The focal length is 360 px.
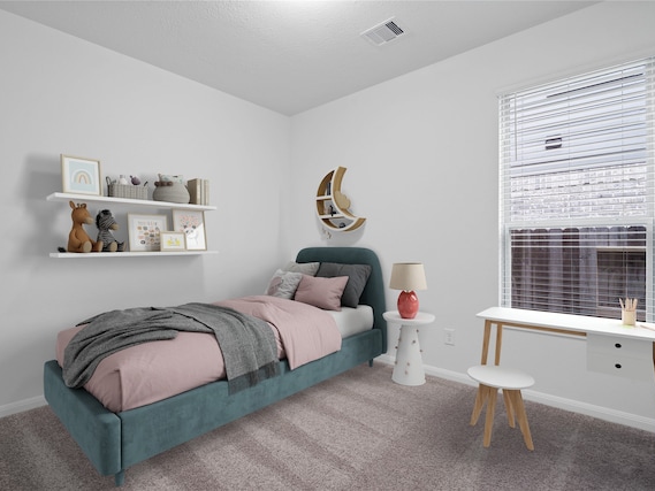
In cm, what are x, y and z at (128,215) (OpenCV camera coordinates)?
(-167, -25, 300)

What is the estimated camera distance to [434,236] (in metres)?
3.22

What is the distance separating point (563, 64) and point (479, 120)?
621mm

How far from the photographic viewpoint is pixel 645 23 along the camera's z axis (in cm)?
229

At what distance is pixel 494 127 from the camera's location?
2889mm

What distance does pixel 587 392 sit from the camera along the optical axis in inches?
98.1

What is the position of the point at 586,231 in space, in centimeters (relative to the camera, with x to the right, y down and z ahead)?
(179, -10, 257)

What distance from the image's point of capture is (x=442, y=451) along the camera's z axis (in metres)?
2.03

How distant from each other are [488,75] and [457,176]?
0.81m

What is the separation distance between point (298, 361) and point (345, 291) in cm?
101

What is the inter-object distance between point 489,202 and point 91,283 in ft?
10.6

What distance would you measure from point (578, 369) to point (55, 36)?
4.43 meters

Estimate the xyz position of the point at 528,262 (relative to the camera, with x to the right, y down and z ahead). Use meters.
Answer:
(1.53, 0.13, 2.82)

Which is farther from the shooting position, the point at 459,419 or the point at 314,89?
the point at 314,89

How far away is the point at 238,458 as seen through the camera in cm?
195

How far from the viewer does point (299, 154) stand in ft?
14.4

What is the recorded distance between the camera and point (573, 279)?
2632mm

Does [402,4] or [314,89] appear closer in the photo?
[402,4]

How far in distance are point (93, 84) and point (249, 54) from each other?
4.12ft

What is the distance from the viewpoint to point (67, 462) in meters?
1.87

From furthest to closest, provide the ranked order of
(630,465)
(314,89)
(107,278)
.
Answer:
1. (314,89)
2. (107,278)
3. (630,465)

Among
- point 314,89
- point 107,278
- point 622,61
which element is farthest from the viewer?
point 314,89
